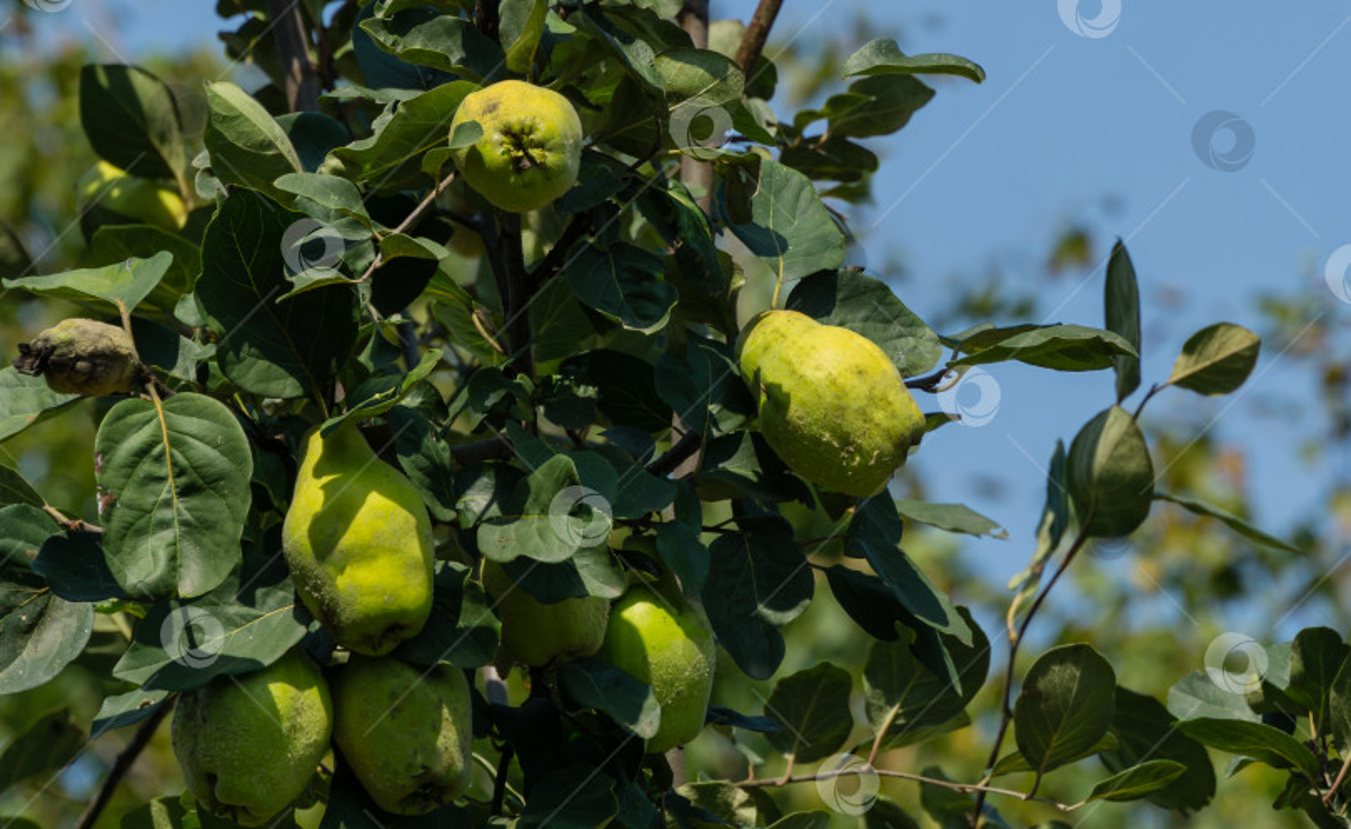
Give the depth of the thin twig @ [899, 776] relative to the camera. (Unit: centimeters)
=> Its depth is about 107.9 cm.
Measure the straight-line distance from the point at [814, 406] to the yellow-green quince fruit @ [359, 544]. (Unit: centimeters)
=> My estimate is 20.8 cm.
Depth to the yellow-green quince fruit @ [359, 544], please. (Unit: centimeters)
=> 84.3 cm.
